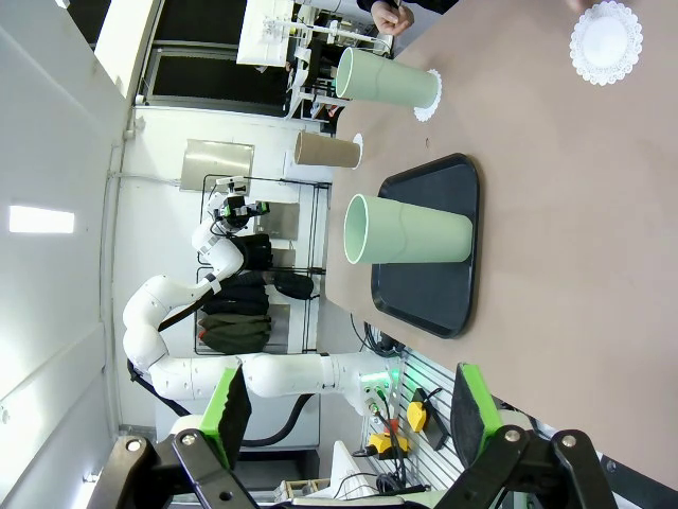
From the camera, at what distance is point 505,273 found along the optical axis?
16.99 inches

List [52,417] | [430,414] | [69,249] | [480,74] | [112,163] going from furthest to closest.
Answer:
1. [112,163]
2. [69,249]
3. [52,417]
4. [430,414]
5. [480,74]

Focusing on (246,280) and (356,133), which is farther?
(246,280)

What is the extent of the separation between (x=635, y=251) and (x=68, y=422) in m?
3.67

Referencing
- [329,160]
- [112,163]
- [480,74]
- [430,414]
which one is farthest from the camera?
[112,163]

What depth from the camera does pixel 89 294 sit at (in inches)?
123.23

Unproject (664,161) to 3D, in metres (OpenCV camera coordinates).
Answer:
(0.267, -0.088, 0.226)

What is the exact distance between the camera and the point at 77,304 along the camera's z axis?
285.0 cm

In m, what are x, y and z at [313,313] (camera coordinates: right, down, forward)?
(-0.317, 0.523, 4.434)

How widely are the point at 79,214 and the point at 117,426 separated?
2480mm

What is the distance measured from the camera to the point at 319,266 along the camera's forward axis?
4.44 meters

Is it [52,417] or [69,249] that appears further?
[69,249]

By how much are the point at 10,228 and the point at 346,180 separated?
2.12m

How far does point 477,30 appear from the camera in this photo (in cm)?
47.3

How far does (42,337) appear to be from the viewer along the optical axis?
2170 mm

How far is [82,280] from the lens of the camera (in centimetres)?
294.5

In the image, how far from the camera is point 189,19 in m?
3.80

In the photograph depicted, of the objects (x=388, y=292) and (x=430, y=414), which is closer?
(x=388, y=292)

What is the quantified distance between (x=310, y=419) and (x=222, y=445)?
4.88 metres

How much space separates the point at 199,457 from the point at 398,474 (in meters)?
0.95

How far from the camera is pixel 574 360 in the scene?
320 millimetres

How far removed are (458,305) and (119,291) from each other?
165.20 inches

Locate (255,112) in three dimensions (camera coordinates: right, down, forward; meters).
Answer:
(-1.004, -1.841, 4.246)
